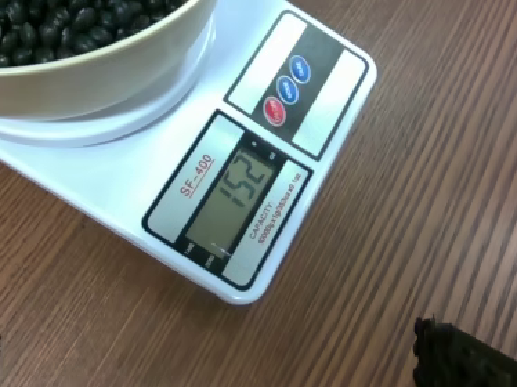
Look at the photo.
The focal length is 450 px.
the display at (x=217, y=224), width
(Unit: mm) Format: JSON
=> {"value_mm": 20}
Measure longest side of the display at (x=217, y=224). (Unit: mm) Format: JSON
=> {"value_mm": 50}
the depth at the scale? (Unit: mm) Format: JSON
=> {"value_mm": 208}
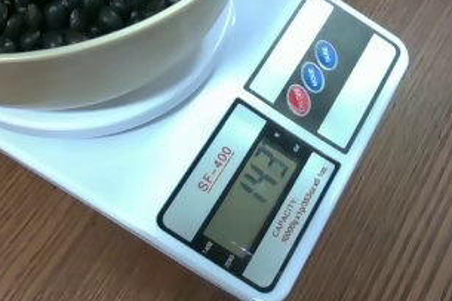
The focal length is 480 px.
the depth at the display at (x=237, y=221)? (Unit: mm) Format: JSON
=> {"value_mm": 203}
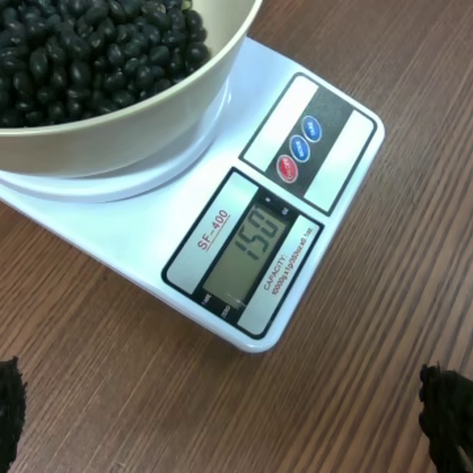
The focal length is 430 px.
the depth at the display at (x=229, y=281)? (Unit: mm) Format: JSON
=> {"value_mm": 202}
